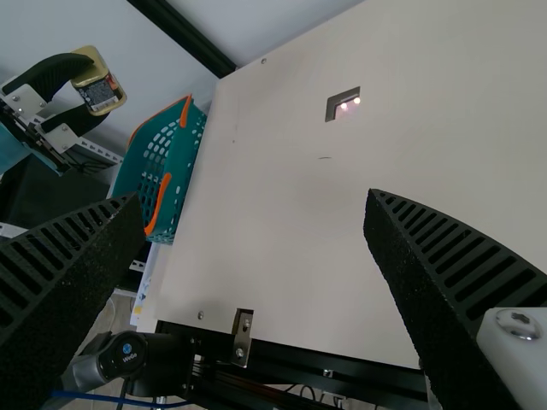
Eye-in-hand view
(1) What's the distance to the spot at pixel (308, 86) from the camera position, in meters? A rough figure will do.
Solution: The depth is 0.63 m.
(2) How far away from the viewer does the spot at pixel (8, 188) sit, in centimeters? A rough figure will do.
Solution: Depth: 118 cm.
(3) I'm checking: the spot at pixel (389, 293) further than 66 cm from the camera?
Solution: no
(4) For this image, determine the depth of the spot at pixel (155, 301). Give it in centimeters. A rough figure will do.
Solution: Roughly 72 cm.
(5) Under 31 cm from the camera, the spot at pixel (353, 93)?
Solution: no
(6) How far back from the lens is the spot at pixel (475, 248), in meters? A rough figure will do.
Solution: Maybe 0.08 m.
